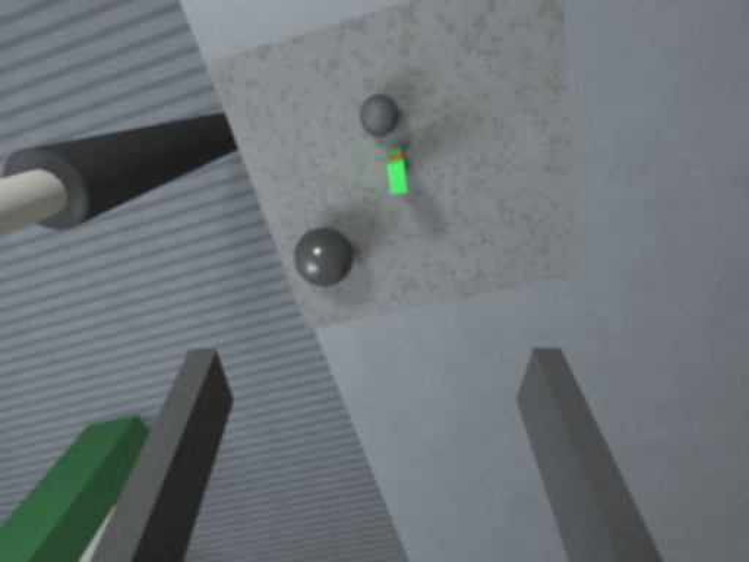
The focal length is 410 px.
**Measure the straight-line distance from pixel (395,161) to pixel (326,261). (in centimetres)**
12

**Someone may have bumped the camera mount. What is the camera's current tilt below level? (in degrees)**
64

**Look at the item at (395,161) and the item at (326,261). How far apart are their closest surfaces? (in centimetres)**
8

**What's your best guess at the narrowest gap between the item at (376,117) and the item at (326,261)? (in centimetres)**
11

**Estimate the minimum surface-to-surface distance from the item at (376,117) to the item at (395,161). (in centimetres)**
2

